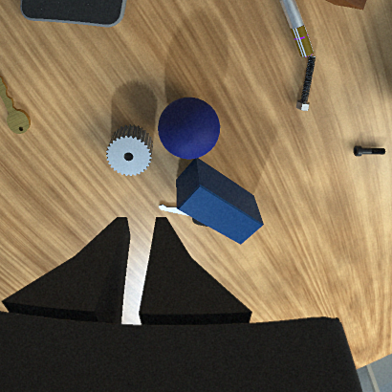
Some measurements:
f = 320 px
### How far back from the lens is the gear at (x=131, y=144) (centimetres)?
approx. 21.8 cm

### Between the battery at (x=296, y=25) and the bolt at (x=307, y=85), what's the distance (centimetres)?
approx. 4.6 cm

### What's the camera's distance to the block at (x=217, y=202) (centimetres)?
approx. 22.8 cm

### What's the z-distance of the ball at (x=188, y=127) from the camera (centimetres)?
approx. 19.2 cm

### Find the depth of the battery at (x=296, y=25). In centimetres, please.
approx. 18.3 cm

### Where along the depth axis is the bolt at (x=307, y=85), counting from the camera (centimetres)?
approx. 21.2 cm

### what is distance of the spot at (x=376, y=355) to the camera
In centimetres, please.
approx. 57.0 cm

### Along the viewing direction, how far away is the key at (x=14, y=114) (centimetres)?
approx. 21.3 cm

